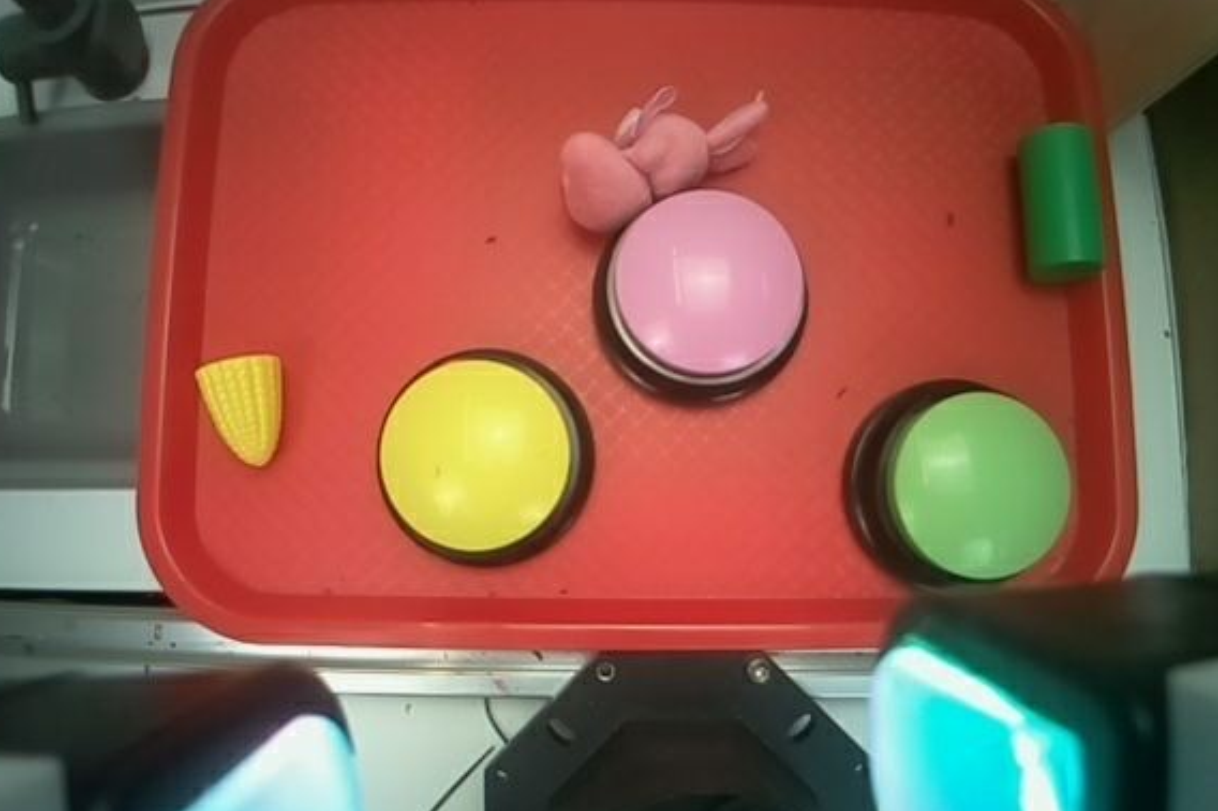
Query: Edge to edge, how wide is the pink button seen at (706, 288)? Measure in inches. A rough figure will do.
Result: 3 inches
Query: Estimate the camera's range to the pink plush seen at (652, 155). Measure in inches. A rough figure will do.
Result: 10 inches
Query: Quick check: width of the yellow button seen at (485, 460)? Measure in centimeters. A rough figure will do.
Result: 7 centimeters
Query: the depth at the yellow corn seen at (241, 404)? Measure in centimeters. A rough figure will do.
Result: 27 centimeters
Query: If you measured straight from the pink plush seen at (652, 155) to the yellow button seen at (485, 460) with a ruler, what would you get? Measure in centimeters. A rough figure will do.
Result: 13 centimeters
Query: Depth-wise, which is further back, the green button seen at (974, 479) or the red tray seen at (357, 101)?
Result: the red tray
